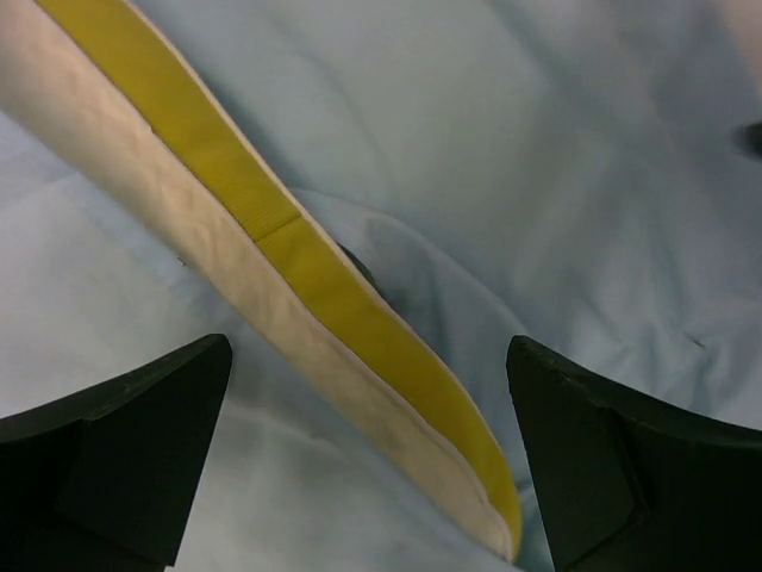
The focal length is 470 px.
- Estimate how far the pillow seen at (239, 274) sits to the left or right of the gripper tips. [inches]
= left: 1.6
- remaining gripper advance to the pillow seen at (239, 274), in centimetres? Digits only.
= 1.6
